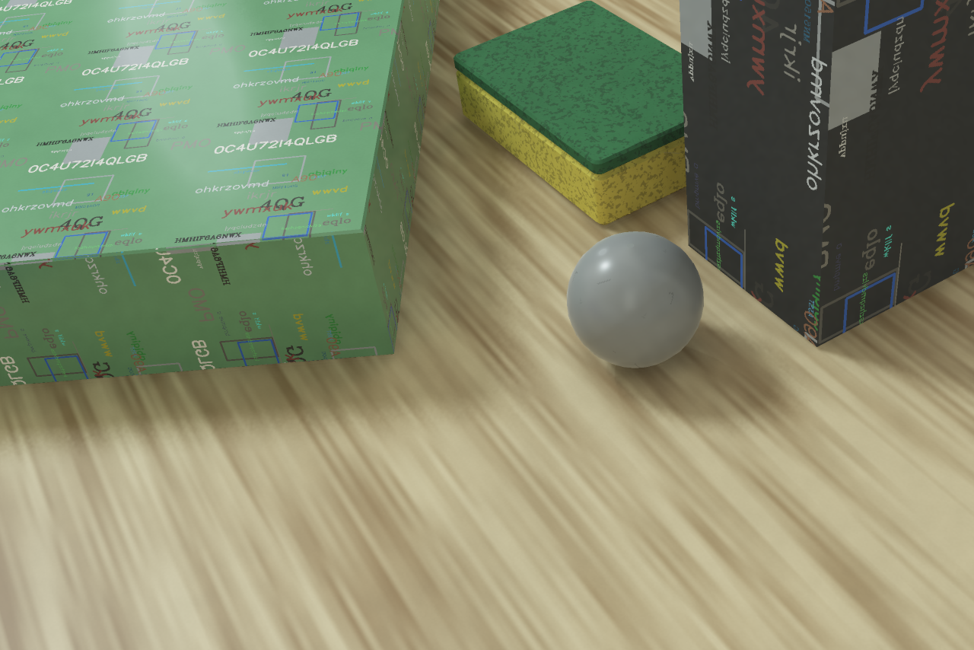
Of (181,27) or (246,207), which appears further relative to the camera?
(181,27)

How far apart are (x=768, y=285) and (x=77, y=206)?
23.1cm

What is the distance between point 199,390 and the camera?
414 mm

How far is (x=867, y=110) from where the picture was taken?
1.113 ft

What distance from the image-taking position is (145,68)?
48.2 cm

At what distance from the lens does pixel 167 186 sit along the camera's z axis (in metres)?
0.41

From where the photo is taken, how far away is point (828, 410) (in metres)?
0.37

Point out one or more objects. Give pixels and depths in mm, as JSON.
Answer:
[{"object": "sponge", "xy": [583, 107], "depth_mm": 460}]

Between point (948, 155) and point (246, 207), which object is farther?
point (246, 207)

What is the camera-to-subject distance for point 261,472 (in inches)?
15.00

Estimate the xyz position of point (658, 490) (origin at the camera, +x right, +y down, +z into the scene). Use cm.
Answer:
(4.9, 4.8, 35.4)

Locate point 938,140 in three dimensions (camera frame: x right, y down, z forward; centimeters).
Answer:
(13.3, -5.5, 36.2)

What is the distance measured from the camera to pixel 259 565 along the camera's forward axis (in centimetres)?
35.3

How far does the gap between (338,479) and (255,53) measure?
0.627 feet

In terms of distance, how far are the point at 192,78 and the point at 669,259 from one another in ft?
0.69

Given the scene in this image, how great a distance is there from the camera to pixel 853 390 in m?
0.37

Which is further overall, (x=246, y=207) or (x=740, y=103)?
(x=246, y=207)

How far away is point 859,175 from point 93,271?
0.24 metres
